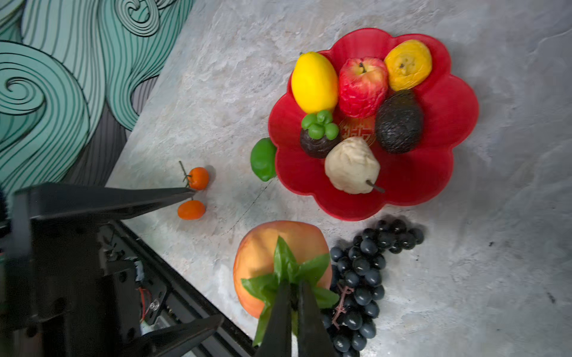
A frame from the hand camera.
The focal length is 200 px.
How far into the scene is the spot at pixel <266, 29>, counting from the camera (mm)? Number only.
443
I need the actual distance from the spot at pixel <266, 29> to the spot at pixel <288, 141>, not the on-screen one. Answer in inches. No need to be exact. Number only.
11
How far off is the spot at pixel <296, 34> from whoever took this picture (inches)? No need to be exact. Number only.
16
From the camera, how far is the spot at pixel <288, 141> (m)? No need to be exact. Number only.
0.31
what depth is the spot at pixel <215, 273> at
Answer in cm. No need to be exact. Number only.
34
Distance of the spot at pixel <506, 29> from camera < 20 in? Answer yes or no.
Yes
